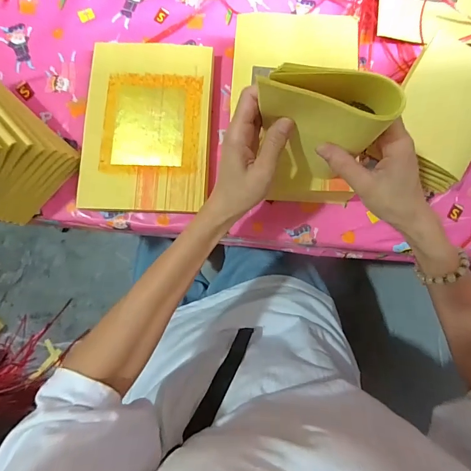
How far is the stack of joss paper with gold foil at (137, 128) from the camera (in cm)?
44.8
